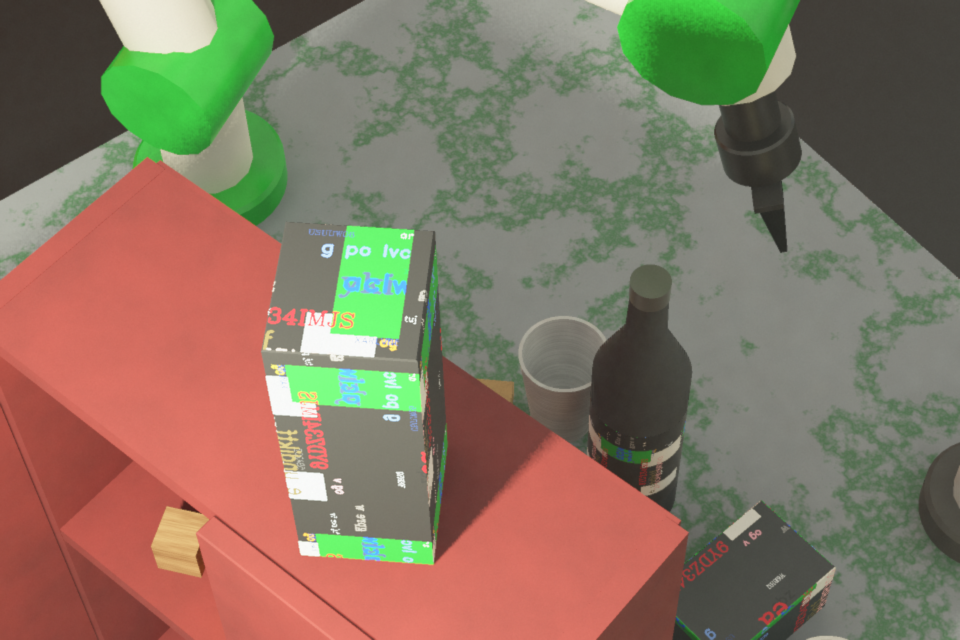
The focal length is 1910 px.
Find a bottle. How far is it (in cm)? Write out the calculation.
Location: (641, 393)
Endpoints: (591, 379), (689, 392)
Span in the image = √((689 - 591)² + (392 - 379)²) = 99 px
Real span ≈ 7.4 cm
Depth = focal length · real span / span in the image = 1910 · 7.4 / 99 = 142.8 cm
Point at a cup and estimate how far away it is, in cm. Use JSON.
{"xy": [560, 366], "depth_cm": 163.2}
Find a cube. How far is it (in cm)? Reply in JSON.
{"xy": [179, 542], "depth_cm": 126.0}
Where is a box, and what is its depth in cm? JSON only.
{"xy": [359, 389], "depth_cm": 87.5}
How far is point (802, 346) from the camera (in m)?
1.69
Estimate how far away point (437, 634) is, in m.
0.99
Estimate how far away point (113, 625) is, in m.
1.44
